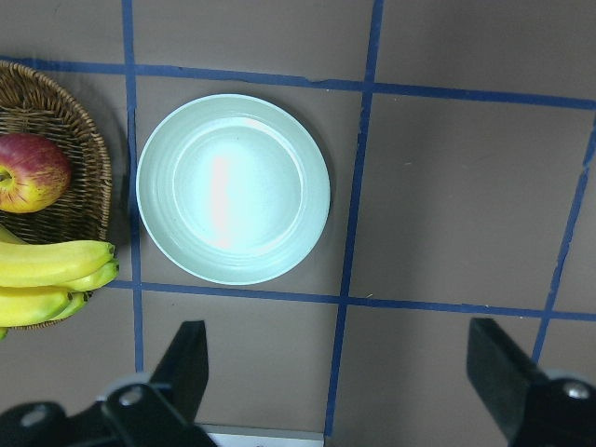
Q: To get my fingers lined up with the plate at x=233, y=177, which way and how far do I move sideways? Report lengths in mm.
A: I'd say 94 mm left.
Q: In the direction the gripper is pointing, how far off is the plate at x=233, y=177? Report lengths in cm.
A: Close to 30.6 cm.
